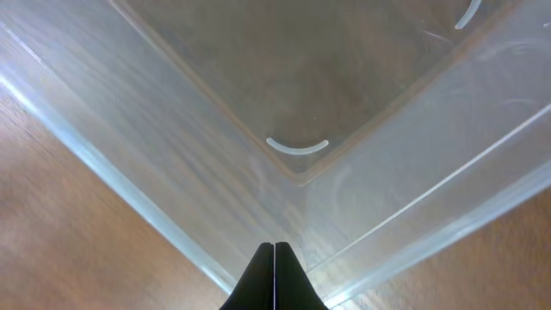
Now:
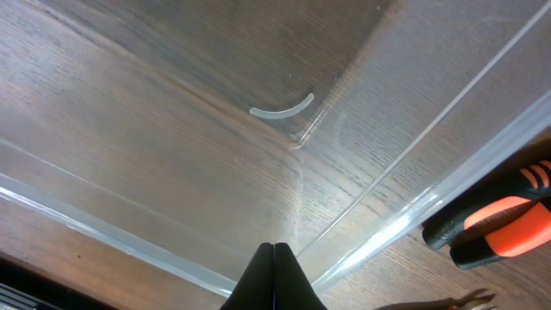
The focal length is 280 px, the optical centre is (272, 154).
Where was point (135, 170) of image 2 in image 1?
[188, 286]
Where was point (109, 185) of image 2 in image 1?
[153, 293]
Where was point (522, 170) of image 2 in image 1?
out of view
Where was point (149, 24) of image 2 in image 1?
[262, 183]
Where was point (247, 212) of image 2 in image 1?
out of view
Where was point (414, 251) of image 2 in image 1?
out of view
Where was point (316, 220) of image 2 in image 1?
out of view
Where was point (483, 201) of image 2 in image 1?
out of view
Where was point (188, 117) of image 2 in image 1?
hidden
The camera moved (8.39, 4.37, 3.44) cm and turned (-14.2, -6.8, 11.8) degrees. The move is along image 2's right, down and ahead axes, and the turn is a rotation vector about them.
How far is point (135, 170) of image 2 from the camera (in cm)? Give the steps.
In image 1: (188, 286)
Lens distortion: small
Corrected for the turn = (188, 286) rotated by (14.2, 6.8, -11.8) degrees = (247, 216)
Disparity in x = 247 - 135 = 112 px
Pixels from centre = 247 - 272 = -25 px
Depth = (focal length * move right - pixels from centre * move ahead) / disparity = (280 * 8.39 - (-25) * 3.44) / 112 = (2349.2 - (-86)) / 112 = 2435.2 / 112 = 21.7 cm
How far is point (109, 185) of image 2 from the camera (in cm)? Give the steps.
In image 1: (153, 293)
Lens distortion: small
Corrected for the turn = (153, 293) rotated by (14.2, 6.8, -11.8) degrees = (219, 227)
Disparity in x = 219 - 109 = 110 px
Pixels from centre = 219 - 272 = -53 px
Depth = (focal length * move right - pixels from centre * move ahead) / disparity = (280 * 8.39 - (-53) * 3.44) / 110 = (2349.2 - (-182.32)) / 110 = 2531.52 / 110 = 23.0 cm
